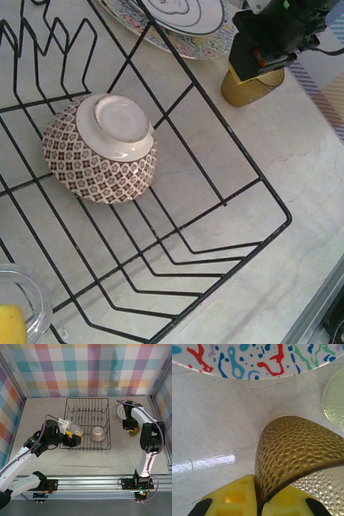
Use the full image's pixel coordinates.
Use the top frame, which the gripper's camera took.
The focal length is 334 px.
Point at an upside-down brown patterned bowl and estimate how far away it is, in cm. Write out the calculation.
Location: (102, 148)
Opposite edges: (43, 149), (156, 149)
Size in the image = 156 - 43 = 113 px
True size ≈ 10.5 cm
Distance from the camera = focal length · true size / size in the image = 334 · 10.5 / 113 = 31.0 cm
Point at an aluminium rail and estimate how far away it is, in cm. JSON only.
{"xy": [328, 295], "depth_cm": 46.3}
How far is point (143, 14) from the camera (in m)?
0.494
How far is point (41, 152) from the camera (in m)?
0.342
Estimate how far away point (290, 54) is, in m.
0.393
